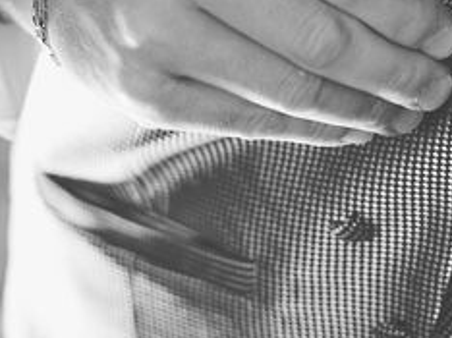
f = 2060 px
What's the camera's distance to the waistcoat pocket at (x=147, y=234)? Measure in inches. Its depth is about 29.6 in.
